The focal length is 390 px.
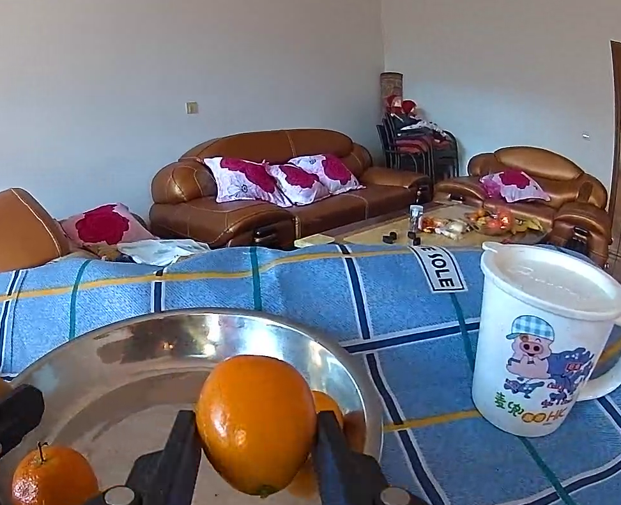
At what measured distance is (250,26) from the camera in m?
2.891

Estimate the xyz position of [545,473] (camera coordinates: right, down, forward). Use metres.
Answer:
(0.143, 0.117, 0.171)

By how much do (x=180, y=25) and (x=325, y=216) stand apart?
1803mm

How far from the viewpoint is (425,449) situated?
199mm

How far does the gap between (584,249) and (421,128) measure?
1.950m

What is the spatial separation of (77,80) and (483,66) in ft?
11.991

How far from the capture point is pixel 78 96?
206.2 centimetres

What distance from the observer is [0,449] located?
88mm

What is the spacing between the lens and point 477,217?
1.845 meters

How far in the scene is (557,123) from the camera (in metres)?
3.141

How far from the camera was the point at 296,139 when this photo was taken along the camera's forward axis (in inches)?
123.98

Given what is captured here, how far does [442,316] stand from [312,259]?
0.114m

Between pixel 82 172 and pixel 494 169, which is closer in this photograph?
pixel 82 172

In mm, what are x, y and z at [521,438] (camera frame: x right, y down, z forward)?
(139, 108, 203)

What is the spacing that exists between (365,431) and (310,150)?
3147 millimetres

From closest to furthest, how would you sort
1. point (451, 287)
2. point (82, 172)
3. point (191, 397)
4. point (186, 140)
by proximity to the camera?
1. point (191, 397)
2. point (451, 287)
3. point (82, 172)
4. point (186, 140)

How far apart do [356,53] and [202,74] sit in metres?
1.920

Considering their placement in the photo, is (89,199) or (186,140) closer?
(89,199)

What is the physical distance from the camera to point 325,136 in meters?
3.384

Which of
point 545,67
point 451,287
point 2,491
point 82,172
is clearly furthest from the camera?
point 545,67

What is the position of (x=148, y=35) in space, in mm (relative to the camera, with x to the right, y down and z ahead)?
(-1054, -1599, 2318)

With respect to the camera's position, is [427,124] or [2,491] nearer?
[2,491]

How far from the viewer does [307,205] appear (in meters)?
2.488
